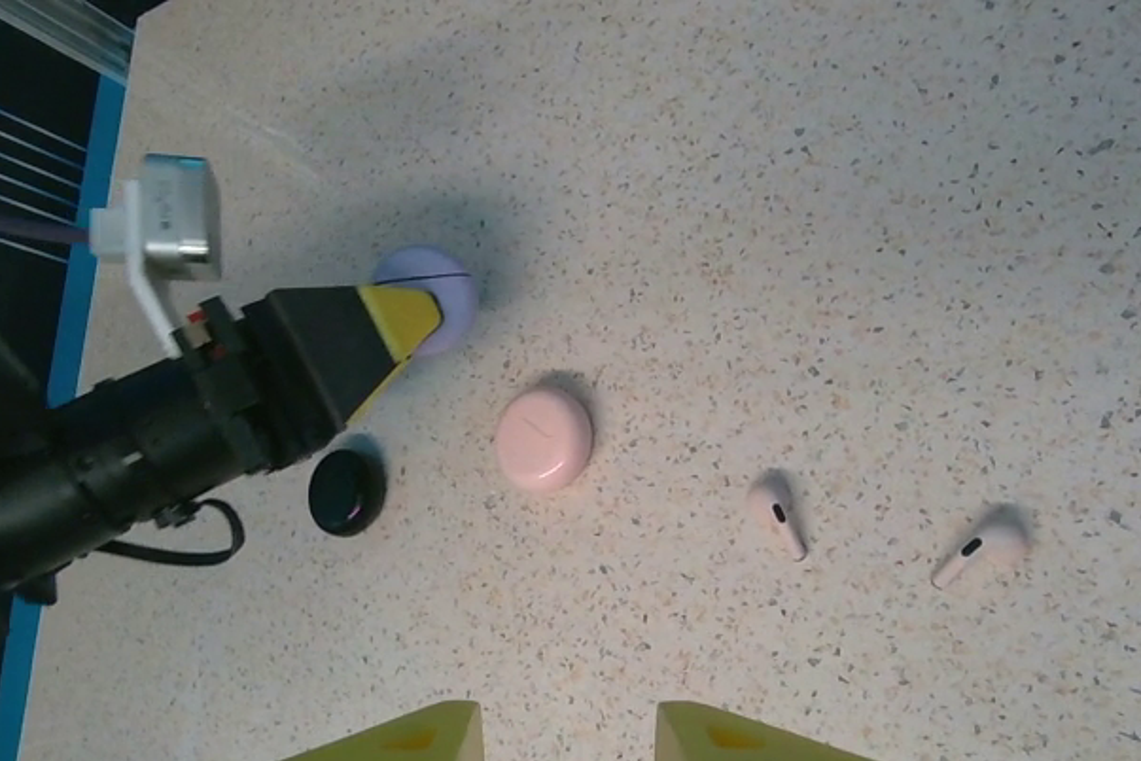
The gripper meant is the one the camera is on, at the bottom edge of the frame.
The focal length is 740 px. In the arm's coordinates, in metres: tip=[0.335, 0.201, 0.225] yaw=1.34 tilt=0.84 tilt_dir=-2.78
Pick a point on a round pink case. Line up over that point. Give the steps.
Round pink case: at (544, 438)
Spot straight below the gripper: (873, 656)
Offset right in the picture ≈ -0.129 m
Offset up in the picture ≈ 0.095 m
Picture right, in the arm's axes = (cos(yaw), sin(yaw)) = (cos(1.34), sin(1.34)) = (0.229, 0.973)
Picture up, in the arm's axes = (-sin(yaw), cos(yaw)) = (-0.973, 0.229)
Move = offset right · picture right + offset up · picture up = -0.129 · (0.229, 0.973) + 0.095 · (-0.973, 0.229) = (-0.122, -0.104) m
New position = tip + move = (0.335, 0.201) + (-0.122, -0.104) = (0.213, 0.097) m
Distance to move = √((-0.122)² + (-0.104)²) = 0.160 m
Lined up to begin with (within 0.02 m)? 0.160 ≥ 0.02, so no
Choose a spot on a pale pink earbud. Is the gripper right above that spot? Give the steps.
Pale pink earbud: at (778, 515)
Spot straight below the gripper: (873, 656)
Offset right in the picture ≈ -0.028 m
Offset up in the picture ≈ 0.052 m
Picture right, in the arm's axes = (cos(yaw), sin(yaw)) = (cos(1.34), sin(1.34)) = (0.229, 0.973)
Picture up, in the arm's axes = (-sin(yaw), cos(yaw)) = (-0.973, 0.229)
Move = offset right · picture right + offset up · picture up = -0.028 · (0.229, 0.973) + 0.052 · (-0.973, 0.229) = (-0.057, -0.015) m
New position = tip + move = (0.335, 0.201) + (-0.057, -0.015) = (0.278, 0.186) m
Distance to move = √((-0.057)² + (-0.015)²) = 0.059 m
Lined up (within 0.02 m)? 0.059 ≥ 0.02, so no
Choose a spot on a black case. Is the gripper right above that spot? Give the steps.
Black case: at (347, 493)
Spot straight below the gripper: (873, 656)
Offset right in the picture ≈ -0.257 m
Offset up in the picture ≈ 0.082 m
Picture right, in the arm's axes = (cos(yaw), sin(yaw)) = (cos(1.34), sin(1.34)) = (0.229, 0.973)
Picture up, in the arm's axes = (-sin(yaw), cos(yaw)) = (-0.973, 0.229)
Move = offset right · picture right + offset up · picture up = -0.257 · (0.229, 0.973) + 0.082 · (-0.973, 0.229) = (-0.139, -0.231) m
New position = tip + move = (0.335, 0.201) + (-0.139, -0.231) = (0.196, -0.030) m
Distance to move = √((-0.139)² + (-0.231)²) = 0.270 m
Lined up (within 0.02 m)? 0.270 ≥ 0.02, so no
